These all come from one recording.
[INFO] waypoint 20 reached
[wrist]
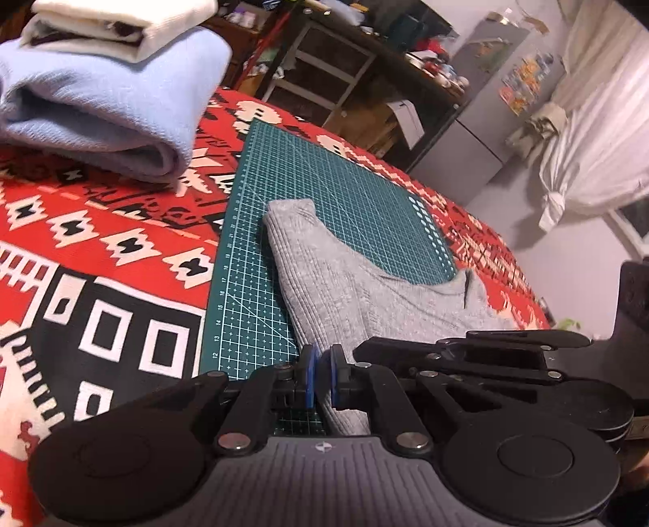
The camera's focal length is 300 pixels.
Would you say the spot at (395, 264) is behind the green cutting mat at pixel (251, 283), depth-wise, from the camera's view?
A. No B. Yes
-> B. Yes
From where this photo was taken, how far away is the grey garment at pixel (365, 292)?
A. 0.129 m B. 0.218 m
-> B. 0.218 m
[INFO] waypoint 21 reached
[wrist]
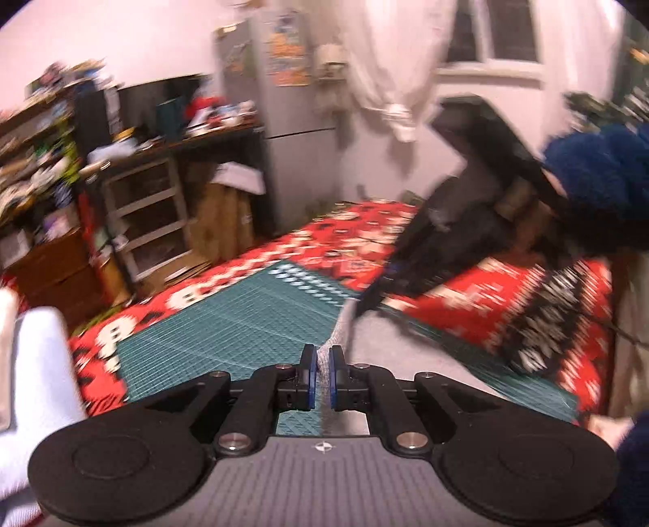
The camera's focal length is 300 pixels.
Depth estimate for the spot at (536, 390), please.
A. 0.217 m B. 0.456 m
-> A. 0.217 m
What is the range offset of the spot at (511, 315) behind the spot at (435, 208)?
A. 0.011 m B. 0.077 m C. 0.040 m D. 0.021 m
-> B. 0.077 m
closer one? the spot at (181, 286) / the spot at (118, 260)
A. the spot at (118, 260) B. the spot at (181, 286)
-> B. the spot at (181, 286)
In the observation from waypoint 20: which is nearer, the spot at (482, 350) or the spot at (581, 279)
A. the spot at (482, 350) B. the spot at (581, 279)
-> A. the spot at (482, 350)
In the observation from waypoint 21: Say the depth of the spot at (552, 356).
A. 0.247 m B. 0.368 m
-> A. 0.247 m
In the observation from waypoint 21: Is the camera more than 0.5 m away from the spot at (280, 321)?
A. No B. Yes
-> A. No
